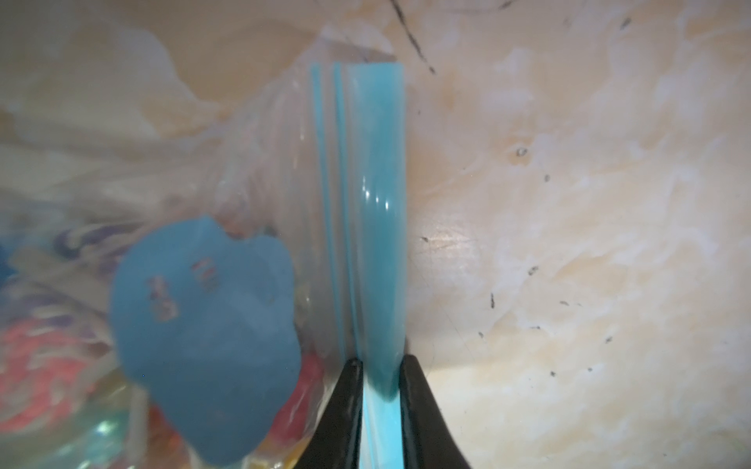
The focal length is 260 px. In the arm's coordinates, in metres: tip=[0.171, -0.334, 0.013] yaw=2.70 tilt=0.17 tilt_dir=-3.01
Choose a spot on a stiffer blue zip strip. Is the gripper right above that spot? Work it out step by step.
Stiffer blue zip strip: at (378, 202)
Going straight down, the gripper lands at: (377, 375)
Error right in the picture ≈ 0.001 m
Error up in the picture ≈ 0.060 m
Picture right, in the arm's axes = (cos(yaw), sin(yaw)) = (cos(2.70), sin(2.70)) = (-0.904, 0.427)
Picture up, in the arm's axes = (-sin(yaw), cos(yaw)) = (-0.427, -0.904)
Move = error right × picture right + error up × picture up = 0.001 × (-0.904, 0.427) + 0.060 × (-0.427, -0.904) = (-0.027, -0.054) m
Goal = tip + move = (0.171, -0.334) + (-0.027, -0.054) = (0.144, -0.388) m
Length of the move = √((-0.027)² + (-0.054)²) = 0.060 m
Lined up (within 0.02 m)? 0.060 ≥ 0.02, so no
